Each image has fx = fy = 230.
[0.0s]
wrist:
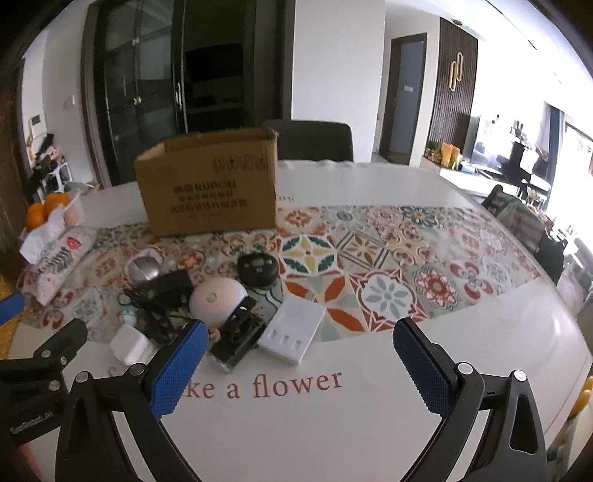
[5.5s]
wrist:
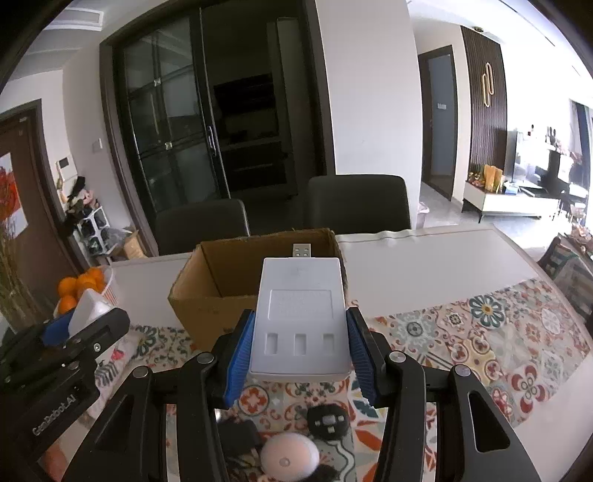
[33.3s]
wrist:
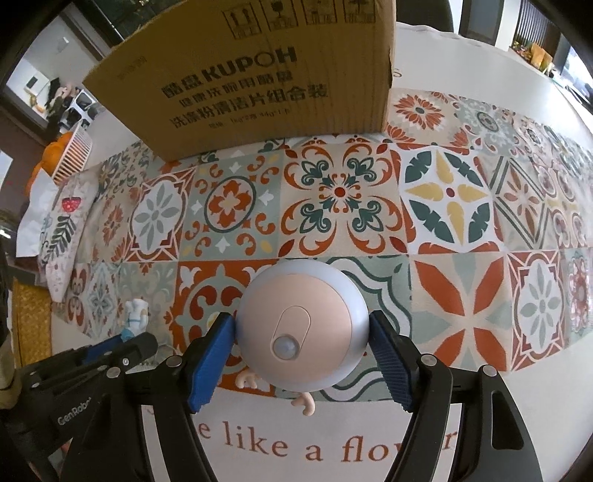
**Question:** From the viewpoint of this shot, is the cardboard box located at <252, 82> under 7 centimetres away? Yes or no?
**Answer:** no

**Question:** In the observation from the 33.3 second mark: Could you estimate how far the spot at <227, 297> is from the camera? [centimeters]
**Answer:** 16.1 centimetres

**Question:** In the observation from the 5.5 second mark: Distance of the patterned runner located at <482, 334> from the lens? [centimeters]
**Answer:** 30.0 centimetres

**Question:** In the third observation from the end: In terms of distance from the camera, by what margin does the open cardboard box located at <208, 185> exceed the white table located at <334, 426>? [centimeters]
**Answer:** 14.6 centimetres

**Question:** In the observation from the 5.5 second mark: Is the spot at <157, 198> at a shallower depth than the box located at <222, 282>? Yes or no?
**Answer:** no

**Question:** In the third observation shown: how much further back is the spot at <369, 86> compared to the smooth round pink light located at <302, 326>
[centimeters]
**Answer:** 2.1 centimetres

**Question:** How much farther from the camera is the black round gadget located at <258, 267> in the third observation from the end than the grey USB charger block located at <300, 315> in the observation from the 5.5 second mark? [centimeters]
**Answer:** 17.1 centimetres

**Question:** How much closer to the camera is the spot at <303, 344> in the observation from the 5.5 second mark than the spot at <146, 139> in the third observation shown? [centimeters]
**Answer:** 6.2 centimetres

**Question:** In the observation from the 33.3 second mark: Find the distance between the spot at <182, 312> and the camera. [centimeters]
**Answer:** 16.6 centimetres

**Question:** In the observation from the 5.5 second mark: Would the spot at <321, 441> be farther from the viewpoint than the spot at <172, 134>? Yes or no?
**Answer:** no

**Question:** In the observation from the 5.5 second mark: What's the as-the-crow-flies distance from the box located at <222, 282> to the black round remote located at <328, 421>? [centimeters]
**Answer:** 30.0 centimetres

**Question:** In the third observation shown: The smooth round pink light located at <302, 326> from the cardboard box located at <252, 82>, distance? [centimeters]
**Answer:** 15.4 centimetres

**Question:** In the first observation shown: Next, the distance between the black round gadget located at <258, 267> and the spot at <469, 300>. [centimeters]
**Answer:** 31.8 centimetres

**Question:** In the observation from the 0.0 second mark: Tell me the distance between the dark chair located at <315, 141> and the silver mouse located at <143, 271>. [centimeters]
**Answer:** 75.5 centimetres

